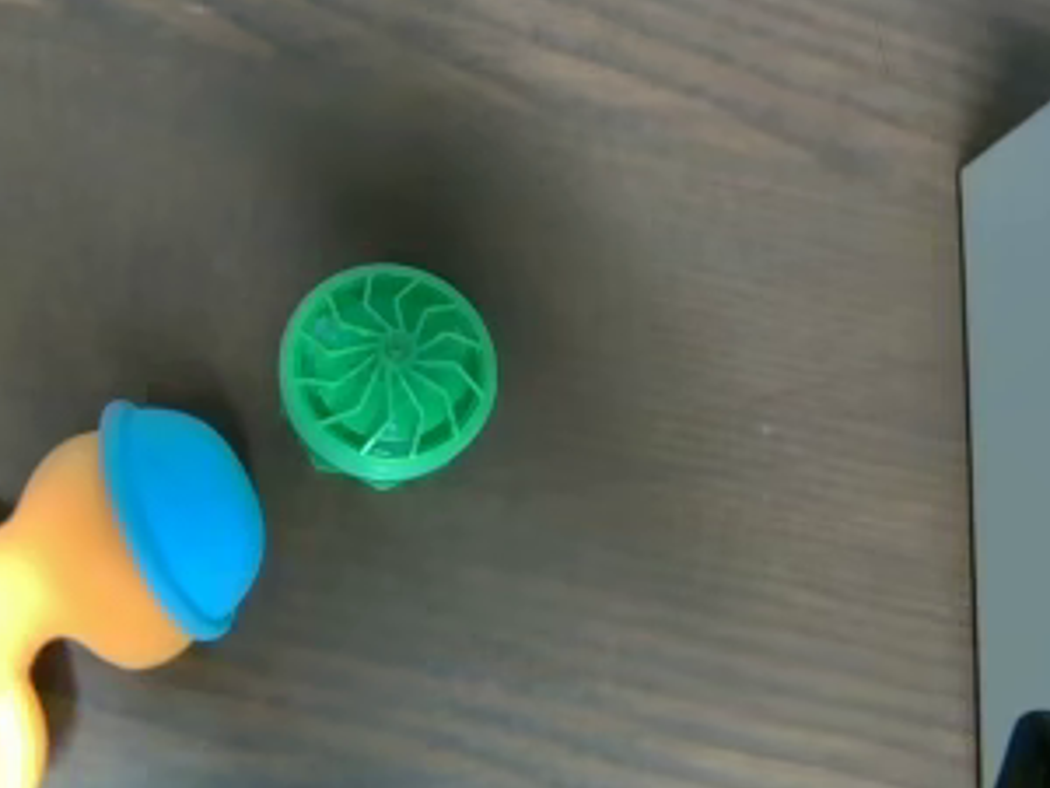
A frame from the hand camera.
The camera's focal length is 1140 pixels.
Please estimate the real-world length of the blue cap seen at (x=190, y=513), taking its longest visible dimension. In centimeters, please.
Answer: 4.7 cm
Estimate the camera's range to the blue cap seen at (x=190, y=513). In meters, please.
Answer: 0.233 m
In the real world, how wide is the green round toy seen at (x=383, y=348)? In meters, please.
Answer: 0.051 m
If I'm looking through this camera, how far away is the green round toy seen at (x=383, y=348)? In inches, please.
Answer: 10.5 in
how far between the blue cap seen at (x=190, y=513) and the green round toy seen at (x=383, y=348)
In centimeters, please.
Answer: 6.1 cm
